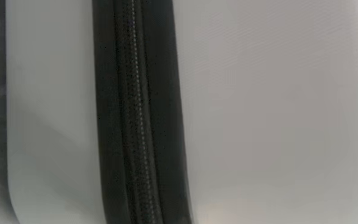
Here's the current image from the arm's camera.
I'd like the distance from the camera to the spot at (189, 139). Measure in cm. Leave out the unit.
12
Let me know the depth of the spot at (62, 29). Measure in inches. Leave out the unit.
6
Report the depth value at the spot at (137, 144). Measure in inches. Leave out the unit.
5
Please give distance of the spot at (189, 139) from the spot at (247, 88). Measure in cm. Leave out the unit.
3
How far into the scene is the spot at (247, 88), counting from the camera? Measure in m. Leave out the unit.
0.11
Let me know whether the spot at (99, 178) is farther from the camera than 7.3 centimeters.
Yes
